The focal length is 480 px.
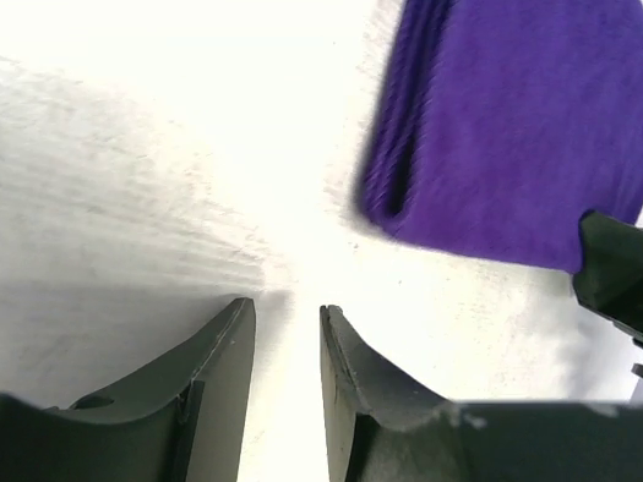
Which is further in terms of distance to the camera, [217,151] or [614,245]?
[614,245]

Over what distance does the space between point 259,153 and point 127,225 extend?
0.043 m

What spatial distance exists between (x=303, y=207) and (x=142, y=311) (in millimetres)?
60

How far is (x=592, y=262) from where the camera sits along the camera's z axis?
325mm

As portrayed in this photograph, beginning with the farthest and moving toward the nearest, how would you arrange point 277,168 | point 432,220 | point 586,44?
point 586,44
point 432,220
point 277,168

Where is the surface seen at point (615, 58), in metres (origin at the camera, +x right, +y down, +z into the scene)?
(0.163, -0.102, 0.275)

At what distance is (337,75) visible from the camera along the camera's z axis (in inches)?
5.97

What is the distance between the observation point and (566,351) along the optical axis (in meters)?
0.395

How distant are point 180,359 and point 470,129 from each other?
0.151 m

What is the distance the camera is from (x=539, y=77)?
0.730ft

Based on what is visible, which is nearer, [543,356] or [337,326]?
[337,326]

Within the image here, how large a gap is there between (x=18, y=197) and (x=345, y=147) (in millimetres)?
98

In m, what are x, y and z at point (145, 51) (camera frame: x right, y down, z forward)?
(-0.041, -0.044, 0.110)

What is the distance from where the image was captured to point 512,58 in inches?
8.00

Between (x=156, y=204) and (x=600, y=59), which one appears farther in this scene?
(x=600, y=59)

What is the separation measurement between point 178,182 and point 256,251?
3.5cm

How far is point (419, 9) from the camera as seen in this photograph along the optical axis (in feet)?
0.540

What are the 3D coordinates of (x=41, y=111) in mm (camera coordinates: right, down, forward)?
(-59, -27, 99)

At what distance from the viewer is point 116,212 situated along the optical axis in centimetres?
11.5

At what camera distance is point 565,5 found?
22.4 cm

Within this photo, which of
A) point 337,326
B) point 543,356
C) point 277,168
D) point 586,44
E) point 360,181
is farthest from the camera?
point 543,356

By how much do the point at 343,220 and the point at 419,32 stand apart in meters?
0.068

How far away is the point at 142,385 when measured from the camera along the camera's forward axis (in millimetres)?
80
